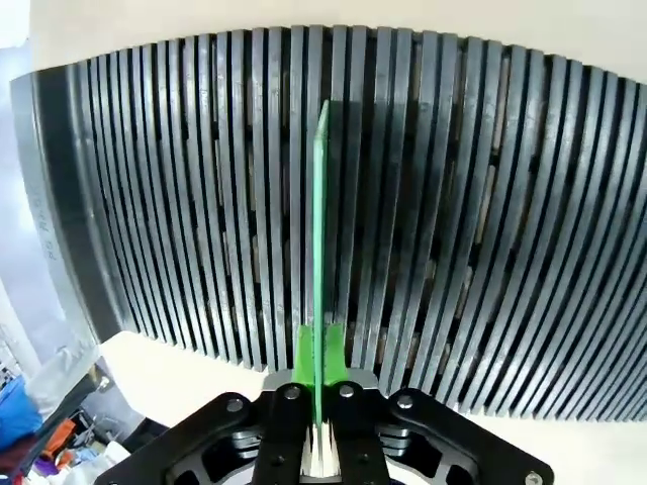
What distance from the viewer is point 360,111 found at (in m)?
0.13

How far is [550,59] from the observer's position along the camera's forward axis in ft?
0.34

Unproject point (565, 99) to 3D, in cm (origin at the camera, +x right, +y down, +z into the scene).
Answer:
(8.8, -5.4, 10.5)

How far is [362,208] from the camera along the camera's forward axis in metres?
0.15

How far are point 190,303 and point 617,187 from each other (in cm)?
21.4

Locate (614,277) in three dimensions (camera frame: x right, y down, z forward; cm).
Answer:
(12.7, 1.3, 12.3)

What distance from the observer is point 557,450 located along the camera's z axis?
18.5 cm

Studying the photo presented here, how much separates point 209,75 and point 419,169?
0.304ft

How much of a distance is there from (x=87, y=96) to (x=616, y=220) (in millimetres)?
255

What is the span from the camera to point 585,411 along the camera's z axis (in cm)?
15.9

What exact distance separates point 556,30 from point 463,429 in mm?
150

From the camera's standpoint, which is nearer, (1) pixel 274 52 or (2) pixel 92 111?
(1) pixel 274 52

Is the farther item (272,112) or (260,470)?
(272,112)

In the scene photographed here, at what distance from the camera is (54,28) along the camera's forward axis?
0.16 metres

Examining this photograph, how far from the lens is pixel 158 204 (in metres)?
0.17

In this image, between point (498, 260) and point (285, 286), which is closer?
point (498, 260)

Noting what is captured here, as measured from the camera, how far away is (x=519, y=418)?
0.18m
